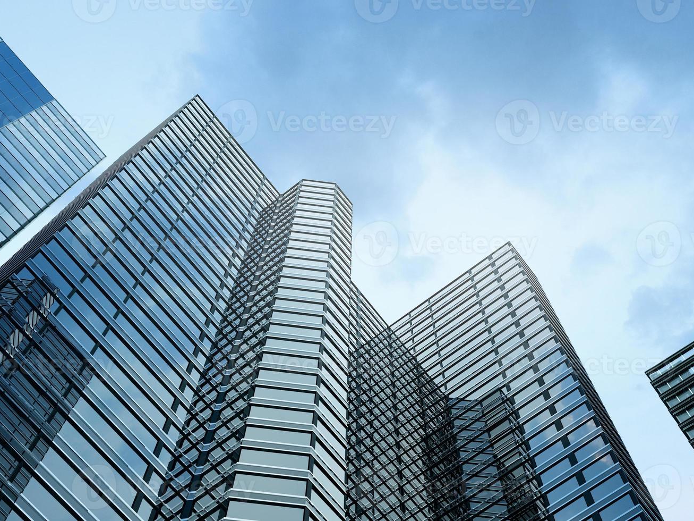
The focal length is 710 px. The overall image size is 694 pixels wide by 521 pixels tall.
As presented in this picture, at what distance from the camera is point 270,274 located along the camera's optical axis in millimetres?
58047

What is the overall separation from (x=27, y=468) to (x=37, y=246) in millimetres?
14300

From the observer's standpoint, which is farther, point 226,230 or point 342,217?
point 342,217

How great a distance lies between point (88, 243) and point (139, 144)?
2442cm

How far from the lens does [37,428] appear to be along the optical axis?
1242 inches

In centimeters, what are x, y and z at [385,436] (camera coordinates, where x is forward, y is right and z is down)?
(5305, 285, 1309)

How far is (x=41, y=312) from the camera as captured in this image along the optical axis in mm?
36132

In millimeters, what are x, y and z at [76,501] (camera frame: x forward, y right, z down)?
(31276, -11785, 10459)

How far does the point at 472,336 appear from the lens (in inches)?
2704

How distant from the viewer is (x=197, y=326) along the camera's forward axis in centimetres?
4695

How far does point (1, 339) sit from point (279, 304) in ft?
76.1

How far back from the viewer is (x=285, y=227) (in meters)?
68.5

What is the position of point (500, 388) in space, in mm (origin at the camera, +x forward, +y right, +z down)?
(58208, 12556, 10447)

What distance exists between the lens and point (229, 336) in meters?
48.9

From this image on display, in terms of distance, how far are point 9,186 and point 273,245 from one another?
21.9 m

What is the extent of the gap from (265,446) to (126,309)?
1169cm

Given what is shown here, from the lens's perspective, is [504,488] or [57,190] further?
[57,190]

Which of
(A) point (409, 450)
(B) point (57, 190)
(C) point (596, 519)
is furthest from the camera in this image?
(B) point (57, 190)

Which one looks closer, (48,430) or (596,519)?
(48,430)

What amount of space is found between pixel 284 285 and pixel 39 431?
2616cm

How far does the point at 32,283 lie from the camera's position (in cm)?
3693

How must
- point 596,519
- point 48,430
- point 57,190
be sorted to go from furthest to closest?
point 57,190, point 596,519, point 48,430

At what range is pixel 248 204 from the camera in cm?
7292
